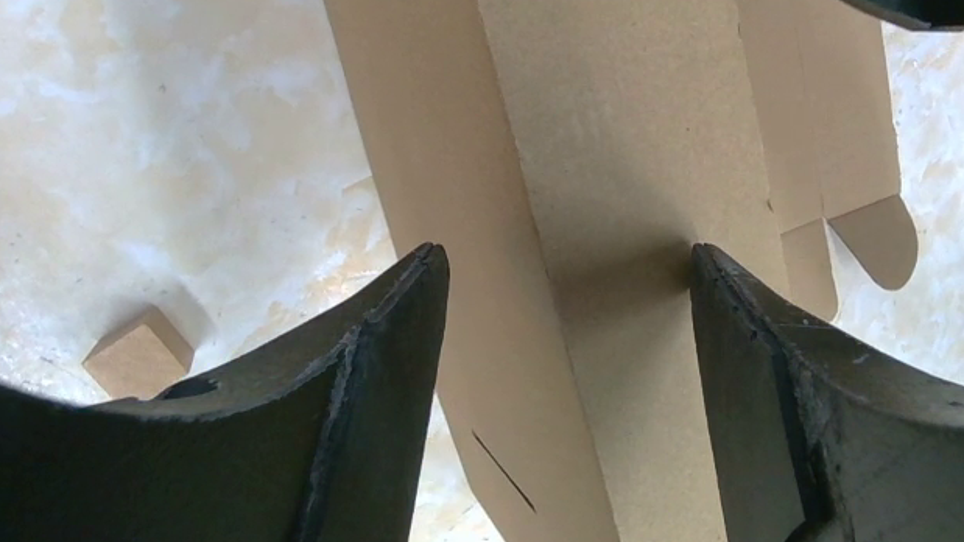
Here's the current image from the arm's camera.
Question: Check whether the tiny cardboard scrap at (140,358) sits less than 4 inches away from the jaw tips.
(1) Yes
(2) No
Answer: 2

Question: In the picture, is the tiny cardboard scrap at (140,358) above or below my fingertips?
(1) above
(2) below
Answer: 2

